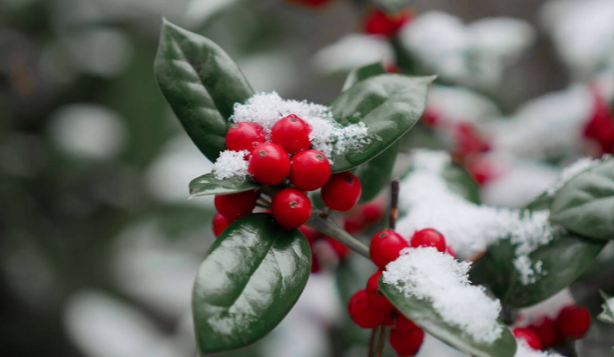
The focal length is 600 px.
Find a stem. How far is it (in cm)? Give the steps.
Position in the image: (337, 233)
Edges: (309, 218), (369, 258)
Span in pixels = sqrt((369 - 309)^2 + (258 - 218)^2) = 72 px
Physical span ≈ 1.6 cm
Distance from the camera = focal length * physical span / span in pixels = 600 * 1.6 / 72 = 13.3 cm
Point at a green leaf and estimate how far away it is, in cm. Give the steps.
Position in the image: (199, 86)
Edges: (166, 20), (225, 149)
Span in pixels = sqrt((225 - 166)^2 + (149 - 20)^2) = 142 px
Physical span ≈ 3.1 cm
Distance from the camera = focal length * physical span / span in pixels = 600 * 3.1 / 142 = 13.1 cm
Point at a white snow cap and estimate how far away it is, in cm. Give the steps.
Position in the image: (446, 291)
Edges: (399, 257), (502, 331)
Span in pixels = sqrt((502 - 399)^2 + (331 - 257)^2) = 127 px
Physical span ≈ 2.4 cm
Distance from the camera = focal length * physical span / span in pixels = 600 * 2.4 / 127 = 11.3 cm
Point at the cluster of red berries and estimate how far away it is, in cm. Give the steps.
Position in the image: (283, 168)
Edges: (228, 148), (360, 188)
Span in pixels = sqrt((360 - 228)^2 + (188 - 148)^2) = 138 px
Physical span ≈ 2.8 cm
Distance from the camera = focal length * physical span / span in pixels = 600 * 2.8 / 138 = 12.2 cm
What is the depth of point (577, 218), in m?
0.14
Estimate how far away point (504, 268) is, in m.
0.15
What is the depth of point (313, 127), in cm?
12.8
